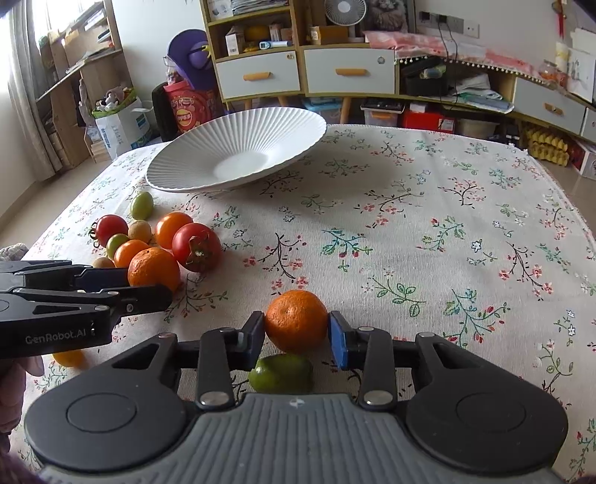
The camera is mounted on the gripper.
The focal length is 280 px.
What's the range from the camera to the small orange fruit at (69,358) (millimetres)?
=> about 147 mm
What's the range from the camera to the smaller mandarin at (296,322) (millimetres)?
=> about 128 mm
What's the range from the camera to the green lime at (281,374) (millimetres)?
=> about 126 mm
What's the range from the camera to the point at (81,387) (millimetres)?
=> about 47 mm
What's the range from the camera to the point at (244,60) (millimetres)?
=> about 937 mm
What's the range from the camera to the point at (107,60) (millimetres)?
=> about 1119 mm
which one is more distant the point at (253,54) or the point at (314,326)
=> the point at (253,54)
